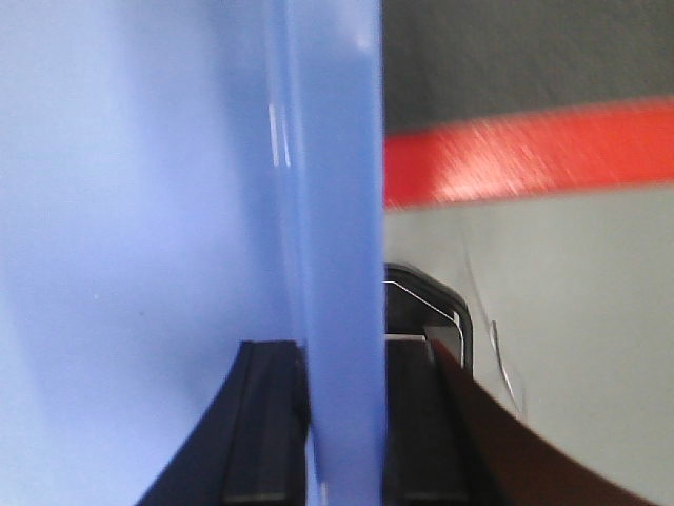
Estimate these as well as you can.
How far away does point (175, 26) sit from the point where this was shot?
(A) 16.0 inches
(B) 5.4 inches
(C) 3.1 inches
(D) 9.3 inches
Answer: B
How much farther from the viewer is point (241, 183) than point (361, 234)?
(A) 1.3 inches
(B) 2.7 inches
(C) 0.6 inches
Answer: B
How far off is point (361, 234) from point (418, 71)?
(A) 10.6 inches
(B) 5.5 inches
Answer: B
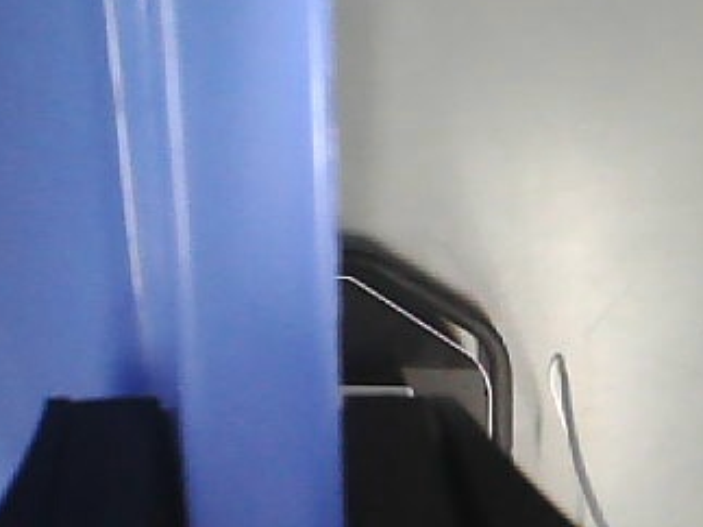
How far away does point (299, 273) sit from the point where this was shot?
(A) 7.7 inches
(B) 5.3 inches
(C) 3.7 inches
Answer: C
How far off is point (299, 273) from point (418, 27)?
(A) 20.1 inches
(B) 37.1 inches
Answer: B
